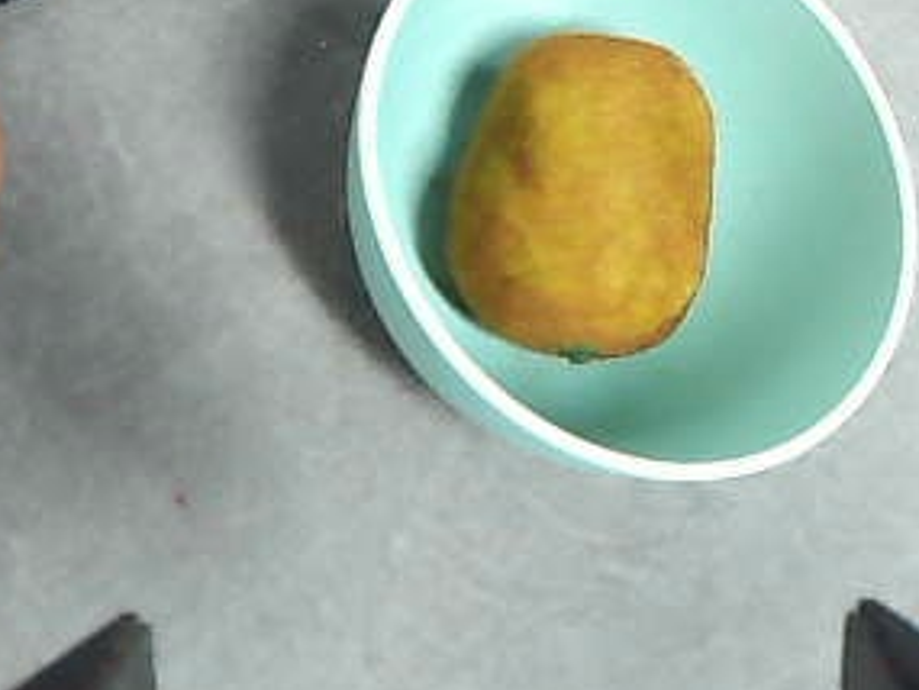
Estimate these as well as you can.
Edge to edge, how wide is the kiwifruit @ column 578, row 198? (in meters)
I'd say 0.054 m.
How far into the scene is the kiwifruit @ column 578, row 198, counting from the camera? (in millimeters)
The camera is 286 mm from the kiwifruit @ column 578, row 198.
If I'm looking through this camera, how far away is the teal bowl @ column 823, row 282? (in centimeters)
Around 31.3 cm.
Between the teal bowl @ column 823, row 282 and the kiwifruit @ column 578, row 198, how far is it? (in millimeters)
I get 62 mm.
